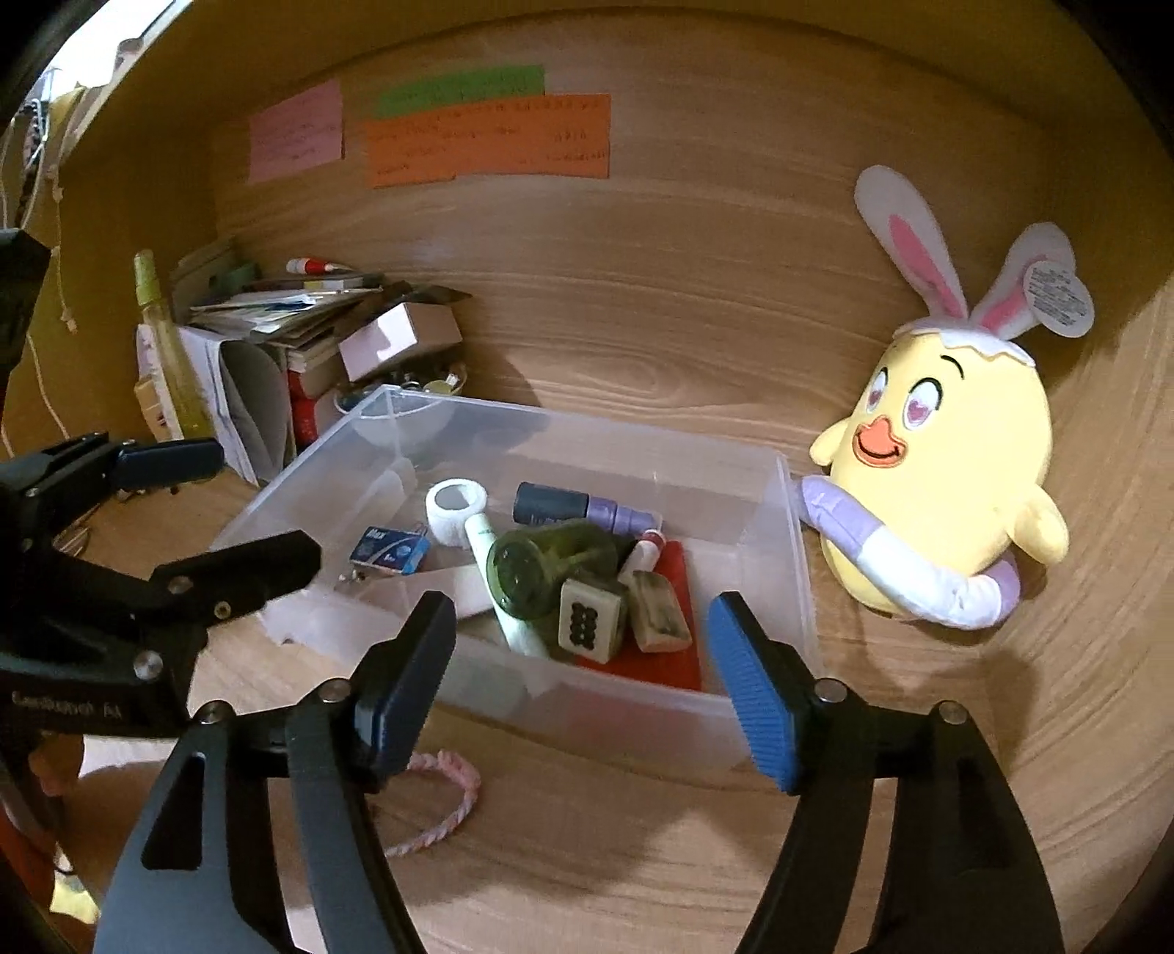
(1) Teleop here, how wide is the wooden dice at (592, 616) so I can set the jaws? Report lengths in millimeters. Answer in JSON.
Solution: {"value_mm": 28}
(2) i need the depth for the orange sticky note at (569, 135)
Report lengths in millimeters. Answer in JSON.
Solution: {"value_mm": 244}
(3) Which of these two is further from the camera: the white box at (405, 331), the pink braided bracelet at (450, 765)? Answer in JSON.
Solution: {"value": "white box"}
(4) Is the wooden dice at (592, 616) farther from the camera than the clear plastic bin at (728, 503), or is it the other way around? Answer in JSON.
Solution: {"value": "clear plastic bin"}
